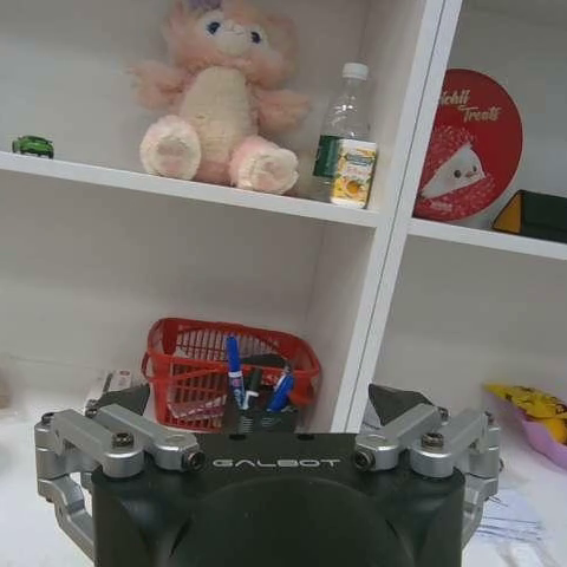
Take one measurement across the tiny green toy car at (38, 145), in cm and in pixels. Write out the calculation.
Physical size ≈ 5.4 cm
Opposite edges: (12, 142), (53, 148)
Size in the image = √((53 − 12)² + (148 − 142)²) = 41 px
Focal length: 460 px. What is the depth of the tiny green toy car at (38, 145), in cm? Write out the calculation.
Distance from the camera = focal length × physical size / size in the image = 460 × 5.4 / 41 = 60.6 cm
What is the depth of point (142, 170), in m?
0.744
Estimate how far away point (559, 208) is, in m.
0.697
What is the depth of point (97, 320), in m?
0.794
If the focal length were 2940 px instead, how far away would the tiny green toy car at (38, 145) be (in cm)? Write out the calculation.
Distance from the camera = focal length × physical size / size in the image = 2940 × 5.4 / 41 = 387.2 cm
